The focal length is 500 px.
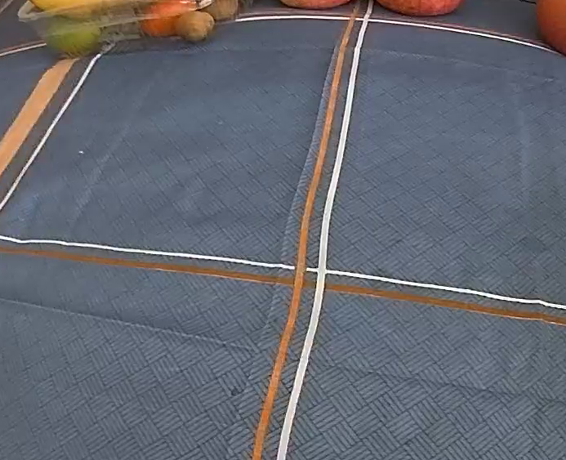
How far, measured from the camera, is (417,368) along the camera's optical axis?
0.630ft

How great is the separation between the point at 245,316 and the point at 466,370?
0.10 metres

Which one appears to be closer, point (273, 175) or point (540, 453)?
point (540, 453)

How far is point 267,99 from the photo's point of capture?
0.30m

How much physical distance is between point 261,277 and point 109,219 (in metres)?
0.09

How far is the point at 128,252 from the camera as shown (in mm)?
244

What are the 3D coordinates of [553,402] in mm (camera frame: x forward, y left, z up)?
(175, -112, -65)

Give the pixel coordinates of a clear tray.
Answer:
(84, 20)

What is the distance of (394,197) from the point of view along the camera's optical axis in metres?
0.25

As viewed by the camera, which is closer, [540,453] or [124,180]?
[540,453]

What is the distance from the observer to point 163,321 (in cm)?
21.8

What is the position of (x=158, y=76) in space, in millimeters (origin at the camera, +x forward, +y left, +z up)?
(334, 85, 111)

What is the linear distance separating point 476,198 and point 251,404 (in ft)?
0.49

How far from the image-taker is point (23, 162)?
0.30m

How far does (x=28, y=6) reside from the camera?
1.144ft

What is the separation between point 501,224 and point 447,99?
0.306ft

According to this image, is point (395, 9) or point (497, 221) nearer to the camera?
point (497, 221)

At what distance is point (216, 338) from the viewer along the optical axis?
0.21 meters
